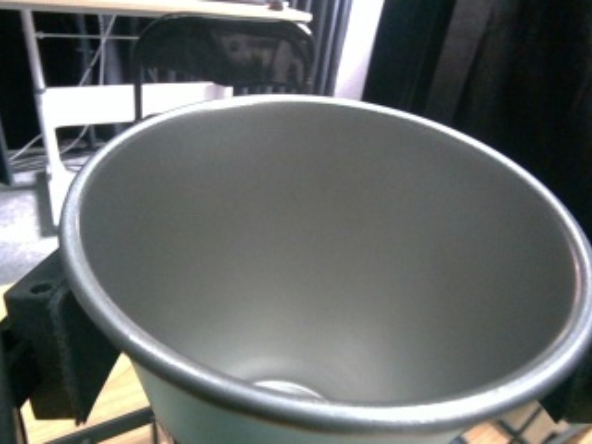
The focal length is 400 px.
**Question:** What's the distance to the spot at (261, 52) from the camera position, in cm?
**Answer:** 93.3

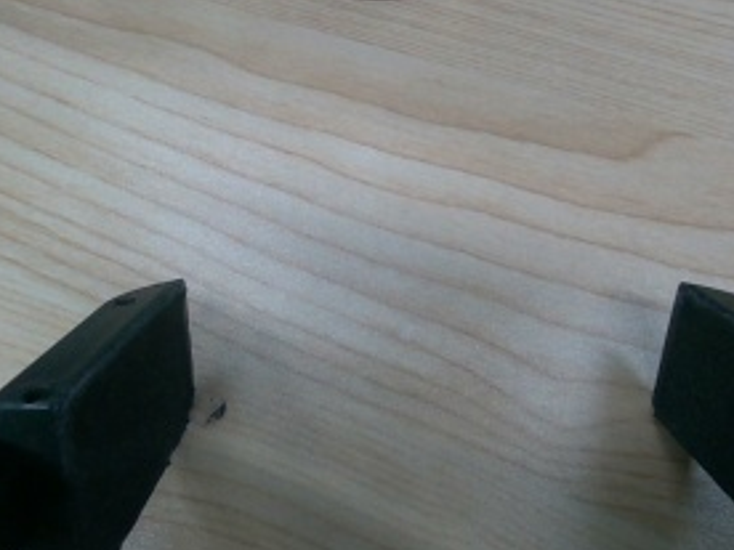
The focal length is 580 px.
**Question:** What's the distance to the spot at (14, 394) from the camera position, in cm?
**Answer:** 6.0

